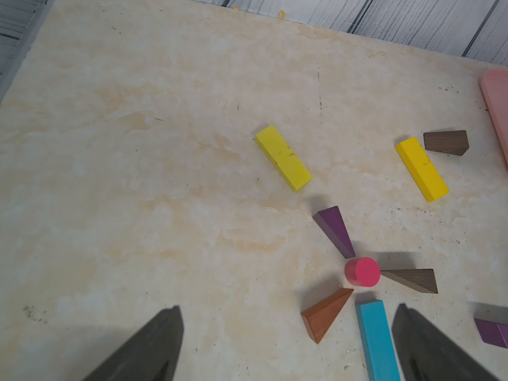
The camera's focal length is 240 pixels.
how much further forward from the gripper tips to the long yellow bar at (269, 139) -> The long yellow bar at (269, 139) is 9.5 in ahead.
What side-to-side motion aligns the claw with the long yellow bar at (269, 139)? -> It comes to 0.6 in to the left.
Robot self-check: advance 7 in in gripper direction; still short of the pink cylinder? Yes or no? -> no
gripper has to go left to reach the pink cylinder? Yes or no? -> no
